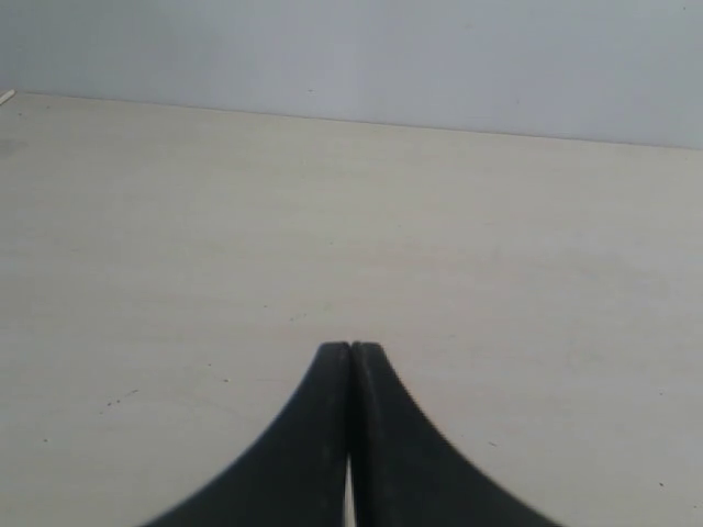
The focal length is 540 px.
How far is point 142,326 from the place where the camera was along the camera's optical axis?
0.363m

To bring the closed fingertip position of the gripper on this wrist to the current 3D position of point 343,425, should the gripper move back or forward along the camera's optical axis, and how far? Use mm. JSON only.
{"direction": "back", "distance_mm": 33}

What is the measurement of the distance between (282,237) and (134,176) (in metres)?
0.172

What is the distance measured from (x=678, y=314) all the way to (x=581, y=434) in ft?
0.520

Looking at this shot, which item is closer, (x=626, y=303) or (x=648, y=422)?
(x=648, y=422)

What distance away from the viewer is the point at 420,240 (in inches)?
18.49

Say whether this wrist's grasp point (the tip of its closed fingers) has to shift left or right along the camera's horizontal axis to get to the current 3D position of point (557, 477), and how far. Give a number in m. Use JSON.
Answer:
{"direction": "right", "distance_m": 0.111}

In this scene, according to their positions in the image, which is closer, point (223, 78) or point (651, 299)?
point (651, 299)

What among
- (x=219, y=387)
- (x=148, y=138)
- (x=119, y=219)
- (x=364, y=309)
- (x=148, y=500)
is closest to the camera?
(x=148, y=500)

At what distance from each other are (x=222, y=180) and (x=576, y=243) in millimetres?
334

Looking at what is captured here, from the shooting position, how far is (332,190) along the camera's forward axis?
530 mm

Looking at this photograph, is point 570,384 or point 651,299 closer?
point 570,384

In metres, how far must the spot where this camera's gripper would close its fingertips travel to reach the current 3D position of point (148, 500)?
0.205

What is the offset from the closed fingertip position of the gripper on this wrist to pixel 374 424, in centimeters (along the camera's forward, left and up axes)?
(-3.7, -0.2, 0.3)

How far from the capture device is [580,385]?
35.0 cm

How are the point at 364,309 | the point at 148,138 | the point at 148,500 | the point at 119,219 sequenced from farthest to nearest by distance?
the point at 148,138 > the point at 119,219 > the point at 364,309 > the point at 148,500

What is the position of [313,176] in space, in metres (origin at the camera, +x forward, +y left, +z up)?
(0.549, 0.037, 0.064)

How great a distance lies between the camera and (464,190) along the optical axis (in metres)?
0.549

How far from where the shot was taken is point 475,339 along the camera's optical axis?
37.7 cm

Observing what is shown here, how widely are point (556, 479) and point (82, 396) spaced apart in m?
0.269

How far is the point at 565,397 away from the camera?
341mm

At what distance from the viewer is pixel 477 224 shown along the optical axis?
0.499 m

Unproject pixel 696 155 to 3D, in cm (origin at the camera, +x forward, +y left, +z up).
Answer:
(66.8, -42.5, 10.2)

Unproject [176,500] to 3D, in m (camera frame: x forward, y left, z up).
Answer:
(0.271, 0.086, -0.130)

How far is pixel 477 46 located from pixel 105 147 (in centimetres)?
41.8

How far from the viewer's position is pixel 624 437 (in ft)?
1.051

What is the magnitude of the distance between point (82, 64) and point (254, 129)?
0.211 meters
